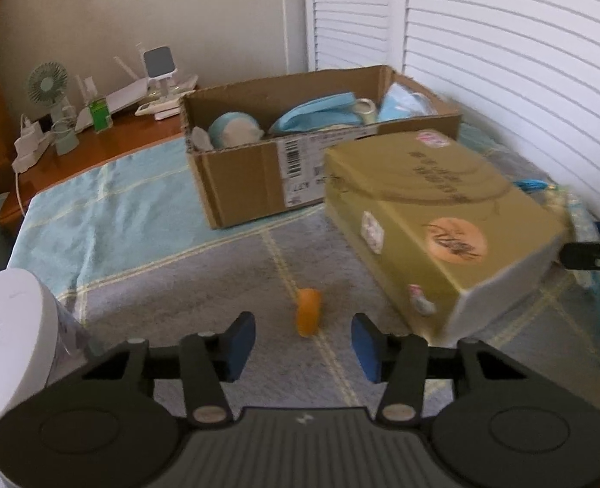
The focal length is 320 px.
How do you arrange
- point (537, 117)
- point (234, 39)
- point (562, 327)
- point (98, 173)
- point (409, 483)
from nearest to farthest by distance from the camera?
point (409, 483), point (562, 327), point (537, 117), point (98, 173), point (234, 39)

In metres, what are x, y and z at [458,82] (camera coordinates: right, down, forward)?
(0.221, -0.226, 0.369)

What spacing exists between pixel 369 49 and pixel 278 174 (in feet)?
1.732

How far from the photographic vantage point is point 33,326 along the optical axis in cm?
10.1

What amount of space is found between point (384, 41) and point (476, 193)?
51.0 centimetres

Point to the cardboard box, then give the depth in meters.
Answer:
(256, 178), 0.215 meters

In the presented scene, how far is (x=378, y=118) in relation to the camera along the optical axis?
301 millimetres

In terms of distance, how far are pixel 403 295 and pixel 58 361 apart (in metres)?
0.176

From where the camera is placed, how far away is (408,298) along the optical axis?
0.159 m

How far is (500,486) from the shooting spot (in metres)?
0.034

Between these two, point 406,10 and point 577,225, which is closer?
point 577,225

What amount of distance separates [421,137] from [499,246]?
10.7cm

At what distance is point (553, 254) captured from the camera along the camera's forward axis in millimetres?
147

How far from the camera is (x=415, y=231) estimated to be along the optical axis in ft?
0.463

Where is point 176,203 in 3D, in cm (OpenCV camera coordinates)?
(-10.9, -3.5, 26.9)

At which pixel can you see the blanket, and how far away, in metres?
(135, 230), 0.248 metres

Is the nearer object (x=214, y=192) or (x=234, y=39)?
(x=214, y=192)

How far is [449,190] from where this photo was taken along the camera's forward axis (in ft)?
0.524

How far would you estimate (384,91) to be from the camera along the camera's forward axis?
12.86 inches
